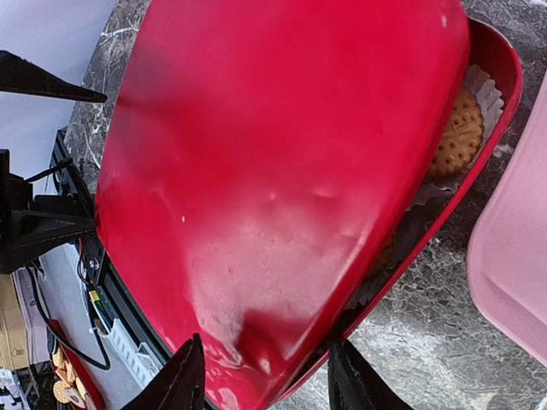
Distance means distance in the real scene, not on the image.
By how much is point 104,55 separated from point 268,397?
1.421 feet

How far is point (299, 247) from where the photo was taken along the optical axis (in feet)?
0.297

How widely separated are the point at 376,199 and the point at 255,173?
0.140ft

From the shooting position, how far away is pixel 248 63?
0.102 metres

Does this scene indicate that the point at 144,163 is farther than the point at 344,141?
Yes

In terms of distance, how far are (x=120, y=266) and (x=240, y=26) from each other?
15.1cm

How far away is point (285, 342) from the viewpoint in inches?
3.64

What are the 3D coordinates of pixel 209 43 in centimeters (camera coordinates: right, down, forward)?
(-2.5, -7.2, 11.5)

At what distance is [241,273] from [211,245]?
0.019 m

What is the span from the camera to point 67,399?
0.390 meters

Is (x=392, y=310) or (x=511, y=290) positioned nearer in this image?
(x=511, y=290)

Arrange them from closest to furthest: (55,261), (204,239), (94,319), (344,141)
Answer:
(344,141)
(204,239)
(94,319)
(55,261)

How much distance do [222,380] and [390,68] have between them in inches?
5.21

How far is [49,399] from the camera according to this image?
70.66 inches

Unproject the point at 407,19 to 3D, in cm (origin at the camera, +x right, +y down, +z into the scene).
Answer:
(4.1, -5.4, 6.7)

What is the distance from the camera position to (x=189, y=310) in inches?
4.94

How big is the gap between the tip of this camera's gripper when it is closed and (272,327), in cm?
1.0

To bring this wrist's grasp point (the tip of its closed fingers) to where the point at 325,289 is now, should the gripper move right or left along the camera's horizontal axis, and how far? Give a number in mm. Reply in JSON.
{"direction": "right", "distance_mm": 18}

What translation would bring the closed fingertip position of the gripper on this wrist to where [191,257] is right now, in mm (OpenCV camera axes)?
(-33, -29, 31)

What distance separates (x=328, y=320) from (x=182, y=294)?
0.072m

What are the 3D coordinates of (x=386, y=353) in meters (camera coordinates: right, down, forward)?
(0.066, 0.080, 0.136)

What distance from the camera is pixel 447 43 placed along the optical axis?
0.061m

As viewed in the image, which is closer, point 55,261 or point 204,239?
point 204,239

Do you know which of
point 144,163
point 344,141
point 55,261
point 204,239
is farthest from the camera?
point 55,261

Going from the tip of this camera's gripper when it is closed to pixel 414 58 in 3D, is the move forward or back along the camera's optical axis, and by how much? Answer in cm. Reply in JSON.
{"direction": "back", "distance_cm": 2.6}

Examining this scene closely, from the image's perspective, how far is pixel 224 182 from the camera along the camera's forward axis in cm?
11.1

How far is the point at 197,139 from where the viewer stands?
12.0 cm
